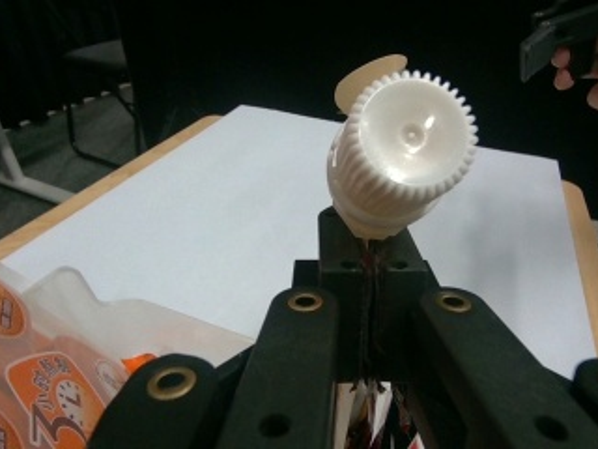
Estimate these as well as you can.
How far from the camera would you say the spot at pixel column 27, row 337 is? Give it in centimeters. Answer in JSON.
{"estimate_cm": 17.4}
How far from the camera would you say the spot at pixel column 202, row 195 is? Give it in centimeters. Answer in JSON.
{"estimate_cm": 47.1}
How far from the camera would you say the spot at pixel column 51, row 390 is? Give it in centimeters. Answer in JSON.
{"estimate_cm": 16.3}
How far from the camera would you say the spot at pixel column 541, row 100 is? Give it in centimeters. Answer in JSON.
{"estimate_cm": 108.4}
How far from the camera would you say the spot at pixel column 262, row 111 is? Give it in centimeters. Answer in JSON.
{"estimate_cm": 68.8}
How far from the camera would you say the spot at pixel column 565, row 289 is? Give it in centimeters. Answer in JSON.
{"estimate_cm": 35.3}
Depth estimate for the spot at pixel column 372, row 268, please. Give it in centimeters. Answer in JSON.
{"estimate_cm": 8.5}
